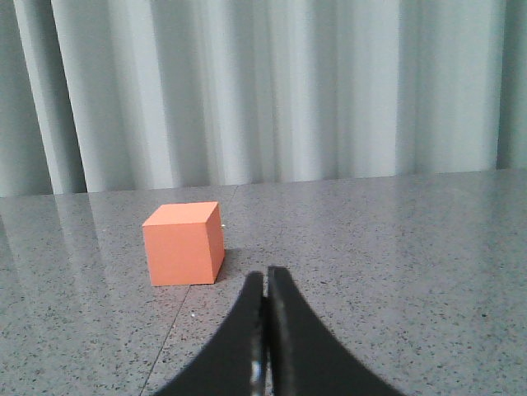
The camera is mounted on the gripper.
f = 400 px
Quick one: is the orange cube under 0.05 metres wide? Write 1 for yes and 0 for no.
0

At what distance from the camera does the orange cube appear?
approximately 0.372 metres

